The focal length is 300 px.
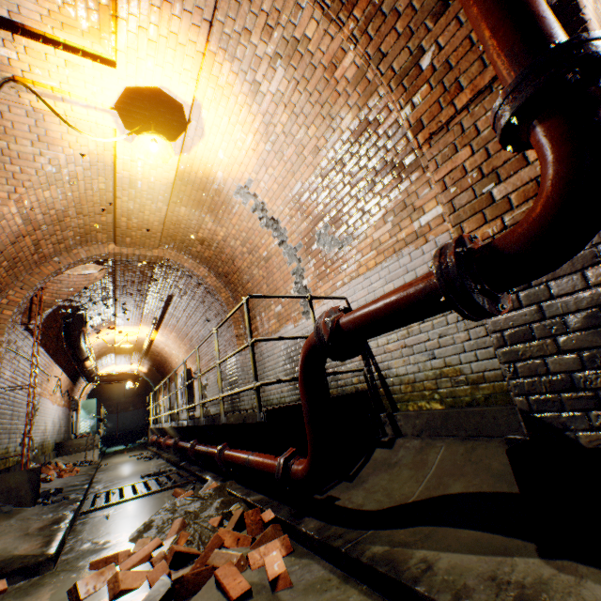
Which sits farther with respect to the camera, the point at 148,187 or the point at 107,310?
the point at 107,310

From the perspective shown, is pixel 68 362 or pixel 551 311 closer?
pixel 551 311

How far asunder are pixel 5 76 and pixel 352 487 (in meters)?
5.43

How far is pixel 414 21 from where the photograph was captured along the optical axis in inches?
82.8

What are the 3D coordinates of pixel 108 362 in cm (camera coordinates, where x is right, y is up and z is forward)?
(-1098, -352, 1719)

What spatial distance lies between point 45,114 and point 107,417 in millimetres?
26892

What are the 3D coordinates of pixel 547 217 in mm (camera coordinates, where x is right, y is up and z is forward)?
(857, 289, 1045)

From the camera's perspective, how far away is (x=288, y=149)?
13.4ft

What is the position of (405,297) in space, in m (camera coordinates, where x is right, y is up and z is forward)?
(0.54, 0.02, 1.56)

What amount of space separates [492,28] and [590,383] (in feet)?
5.42

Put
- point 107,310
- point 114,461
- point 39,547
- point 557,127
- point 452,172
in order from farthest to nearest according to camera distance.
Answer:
point 114,461, point 107,310, point 39,547, point 452,172, point 557,127

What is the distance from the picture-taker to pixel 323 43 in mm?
3074

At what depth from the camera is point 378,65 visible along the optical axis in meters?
2.38

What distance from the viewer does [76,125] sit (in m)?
3.86

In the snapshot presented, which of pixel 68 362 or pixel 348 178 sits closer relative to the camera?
pixel 348 178

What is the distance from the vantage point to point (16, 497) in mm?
4492

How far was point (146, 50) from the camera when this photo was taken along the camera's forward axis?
3.15 m

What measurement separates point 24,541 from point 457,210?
508cm

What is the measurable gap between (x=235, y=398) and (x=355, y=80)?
23.5 ft

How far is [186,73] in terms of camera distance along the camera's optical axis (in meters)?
3.43

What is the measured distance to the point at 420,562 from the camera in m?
1.58

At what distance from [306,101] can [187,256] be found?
4741mm

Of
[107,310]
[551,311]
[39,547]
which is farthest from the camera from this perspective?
[107,310]
